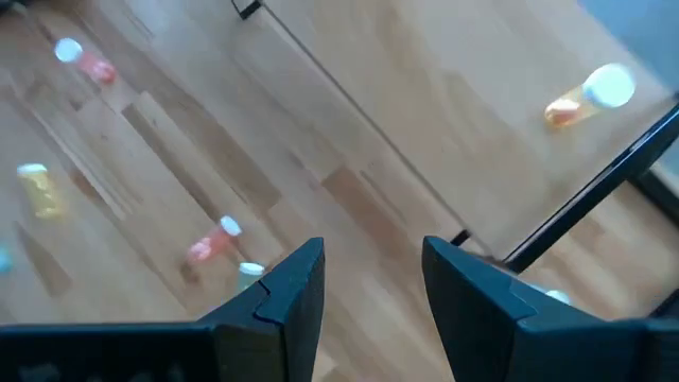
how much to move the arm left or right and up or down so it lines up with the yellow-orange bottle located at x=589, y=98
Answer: Right 14.7 cm, up 3.5 cm.
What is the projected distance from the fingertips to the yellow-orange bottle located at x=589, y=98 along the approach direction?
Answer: 13.4 cm.
